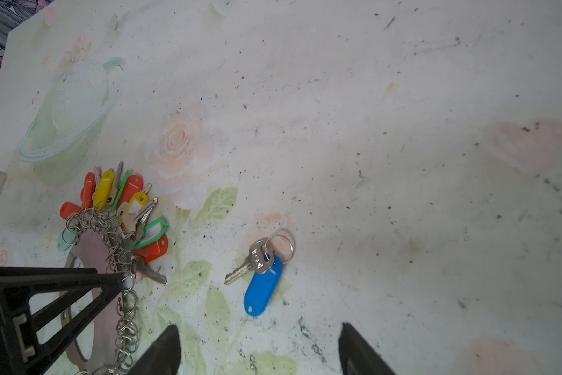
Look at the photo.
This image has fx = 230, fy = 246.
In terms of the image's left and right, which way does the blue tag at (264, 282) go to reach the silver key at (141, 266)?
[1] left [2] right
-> 1
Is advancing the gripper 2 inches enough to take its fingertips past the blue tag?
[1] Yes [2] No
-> 2
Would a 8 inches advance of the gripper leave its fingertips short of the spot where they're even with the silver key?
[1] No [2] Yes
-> 1
